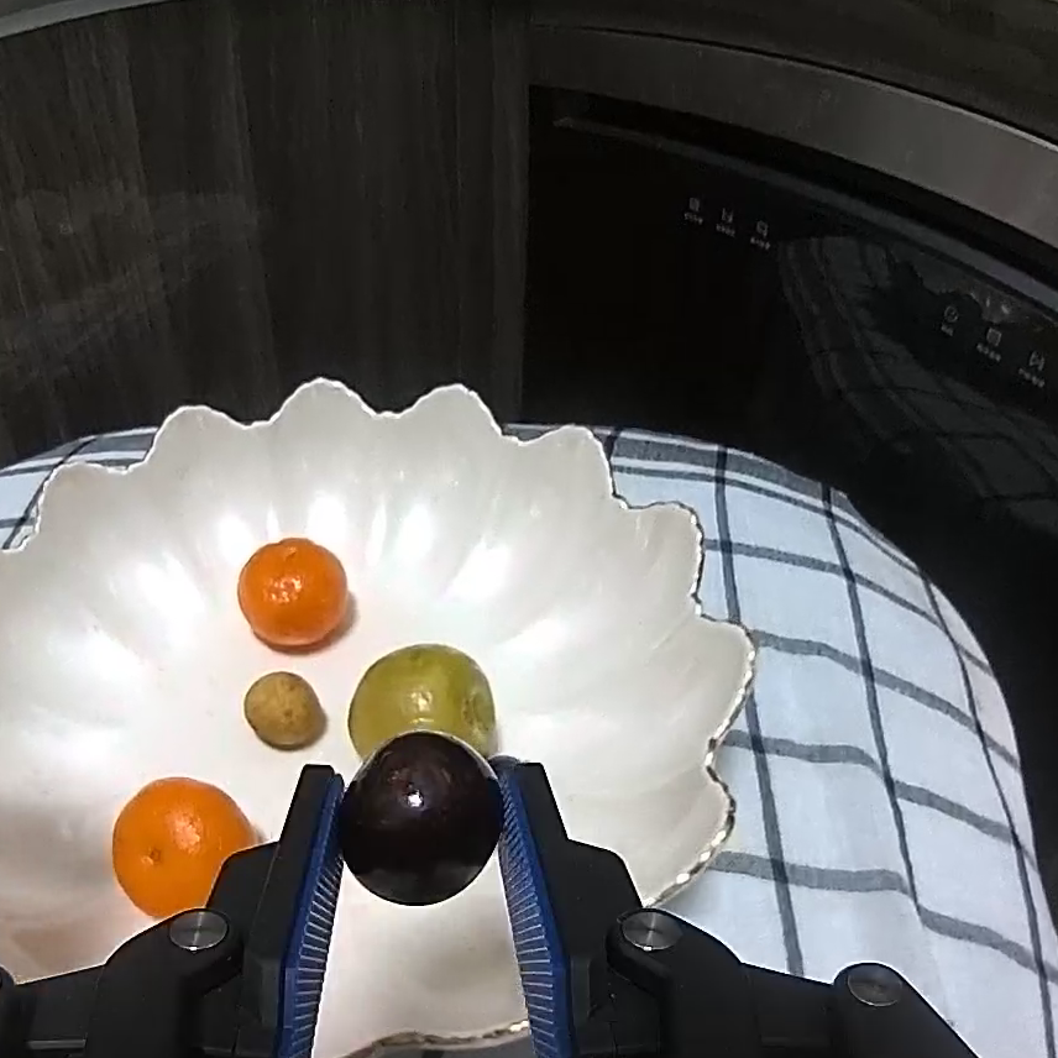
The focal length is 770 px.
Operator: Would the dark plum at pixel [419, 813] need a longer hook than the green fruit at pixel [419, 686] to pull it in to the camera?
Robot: no
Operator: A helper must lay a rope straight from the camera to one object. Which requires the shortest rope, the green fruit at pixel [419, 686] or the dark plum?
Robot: the dark plum
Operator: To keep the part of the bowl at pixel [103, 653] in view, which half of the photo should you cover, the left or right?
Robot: right
